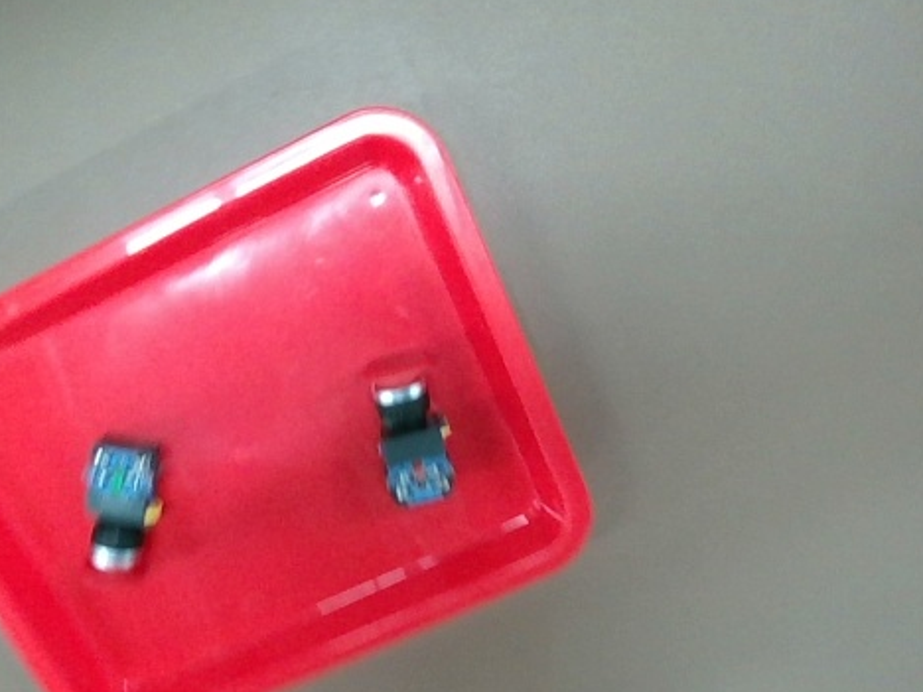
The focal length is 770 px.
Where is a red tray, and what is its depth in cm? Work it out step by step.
Pixel: (225, 332)
Endpoints: (124, 230), (340, 662)
Apparent size = sqrt((340 - 124)^2 + (662 - 230)^2) = 483 px
Actual size: about 26.1 cm
Depth = focal length * actual size / apparent size = 770 * 26.1 / 483 = 41.6 cm
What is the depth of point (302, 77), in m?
0.384
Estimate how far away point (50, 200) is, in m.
0.397
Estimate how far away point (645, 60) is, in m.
0.383
